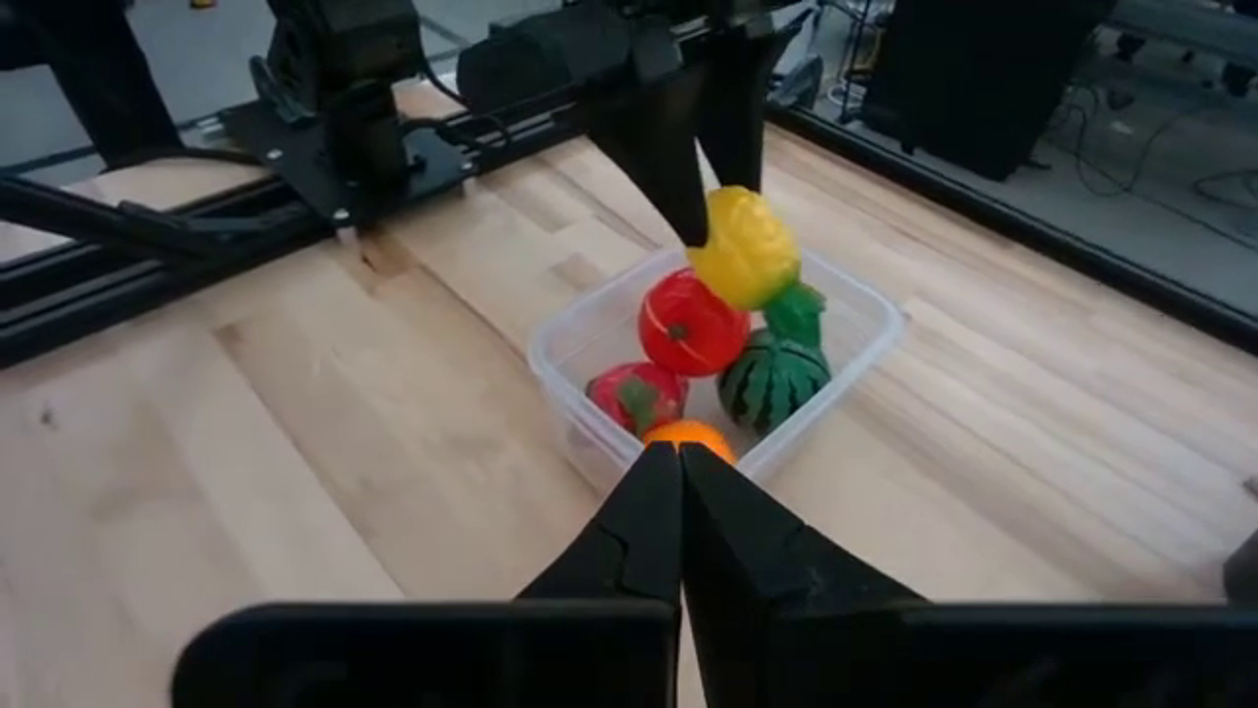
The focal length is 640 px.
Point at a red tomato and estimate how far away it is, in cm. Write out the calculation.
Pixel: (692, 331)
Edge pixels: (647, 294), (731, 362)
Apparent size = sqrt((731 - 647)**2 + (362 - 294)**2) = 108 px
Actual size ~ 5.5 cm
Distance from the camera = focal length * actual size / apparent size = 640 * 5.5 / 108 = 32.6 cm
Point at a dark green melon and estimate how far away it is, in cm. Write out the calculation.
Pixel: (775, 376)
Edge pixels: (730, 416), (801, 345)
Apparent size = sqrt((801 - 730)**2 + (416 - 345)**2) = 100 px
Actual size ~ 5.3 cm
Distance from the camera = focal length * actual size / apparent size = 640 * 5.3 / 100 = 33.9 cm
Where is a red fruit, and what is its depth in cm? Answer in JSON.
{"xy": [639, 392], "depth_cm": 30.5}
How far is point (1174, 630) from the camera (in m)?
0.036
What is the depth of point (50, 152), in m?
2.017
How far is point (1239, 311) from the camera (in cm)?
45.7
